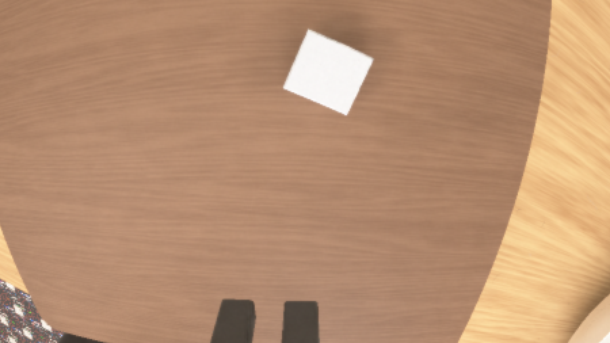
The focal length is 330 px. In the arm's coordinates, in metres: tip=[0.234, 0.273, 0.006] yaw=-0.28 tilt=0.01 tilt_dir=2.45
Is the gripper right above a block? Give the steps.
Block: pixel (327, 72)
Where the gripper would land: (286, 195)
Error right in the image ≈ 0.018 m
Error up in the image ≈ 0.061 m
Image right, in the arm's axes = (cos(yaw), sin(yaw)) = (cos(-0.28), sin(-0.28)) = (0.961, -0.276)
Image up, in the arm's axes = (-sin(yaw), cos(yaw)) = (0.276, 0.961)
Move = error right × image right + error up × image up = 0.018 × (0.961, -0.276) + 0.061 × (0.276, 0.961) = (0.034, 0.054) m
New position = tip + move = (0.234, 0.273) + (0.034, 0.054) = (0.268, 0.327) m
Length of the move = √(0.034² + 0.054²) = 0.064 m
Lined up (within 0.02 m)? 0.064 ≥ 0.02, so no
